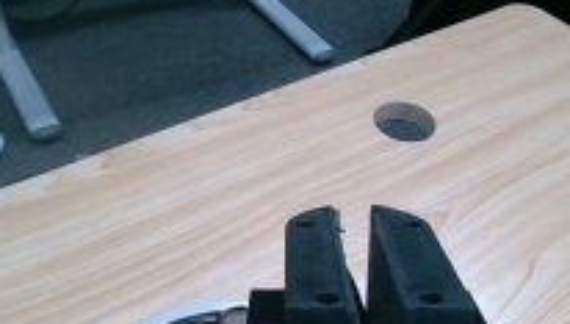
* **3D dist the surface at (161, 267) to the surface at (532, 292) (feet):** 0.8
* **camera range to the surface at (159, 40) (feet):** 5.6
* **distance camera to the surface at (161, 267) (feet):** 1.2
